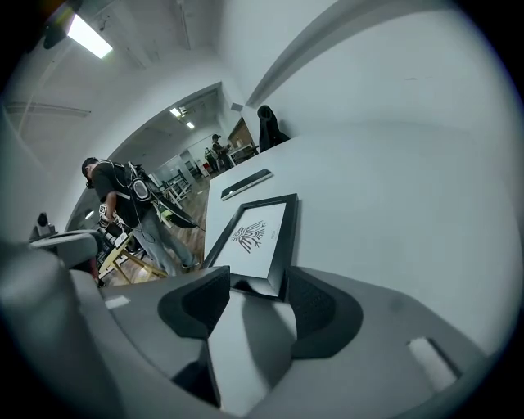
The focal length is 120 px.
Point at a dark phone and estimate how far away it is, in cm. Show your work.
Pixel: (247, 183)
Edge pixels: (221, 196), (270, 171)
Span in pixels = √((270 − 221)² + (196 − 171)²) = 55 px
Actual span ≈ 15.4 cm
Depth = focal length × actual span ÷ span in pixels = 120 × 15.4 ÷ 55 = 33.6 cm
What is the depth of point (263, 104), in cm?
165.1
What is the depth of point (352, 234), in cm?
10.6
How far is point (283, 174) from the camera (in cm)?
30.2
